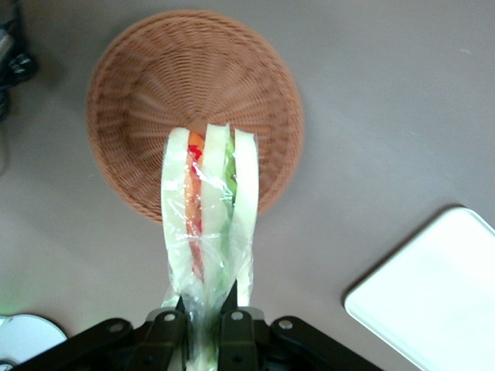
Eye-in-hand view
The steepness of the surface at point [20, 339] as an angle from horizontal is 2 degrees.
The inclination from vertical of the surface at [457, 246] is 89 degrees.
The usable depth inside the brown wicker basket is 4.3cm.
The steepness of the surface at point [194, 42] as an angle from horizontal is 58 degrees.
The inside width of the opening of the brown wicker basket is 26.8cm.
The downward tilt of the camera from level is 72 degrees.
